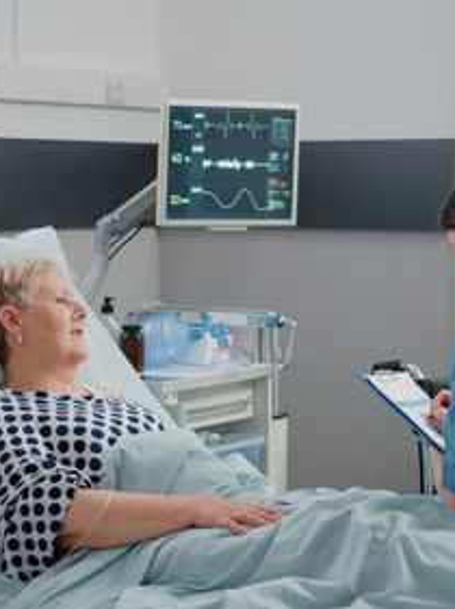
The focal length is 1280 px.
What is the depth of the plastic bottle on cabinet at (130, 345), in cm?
322.7
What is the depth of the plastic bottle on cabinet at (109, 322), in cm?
333.4
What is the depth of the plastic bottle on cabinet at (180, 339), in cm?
337.3
